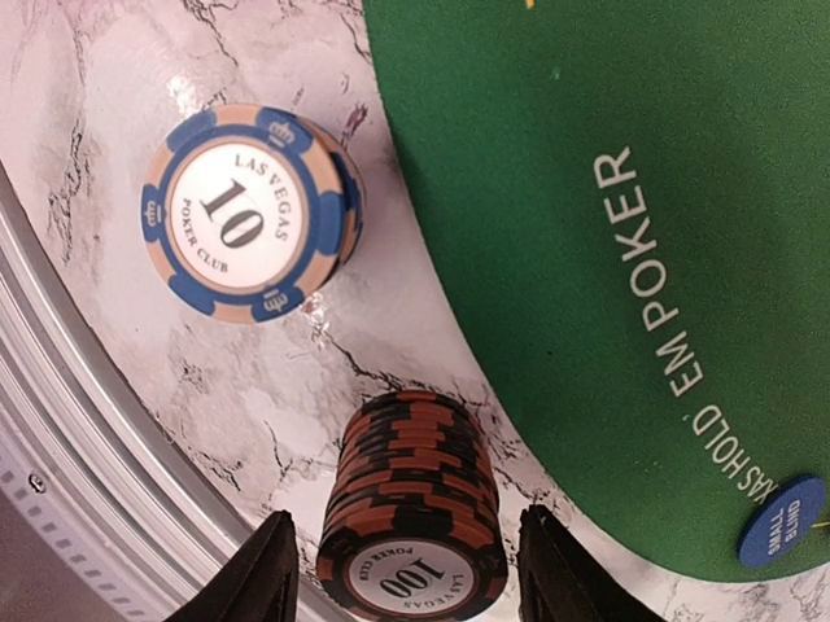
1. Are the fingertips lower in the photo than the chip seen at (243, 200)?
yes
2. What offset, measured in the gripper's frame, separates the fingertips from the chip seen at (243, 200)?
left: 1.1 inches / up: 2.9 inches / forward: 0.4 inches
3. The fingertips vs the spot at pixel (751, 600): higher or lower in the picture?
higher
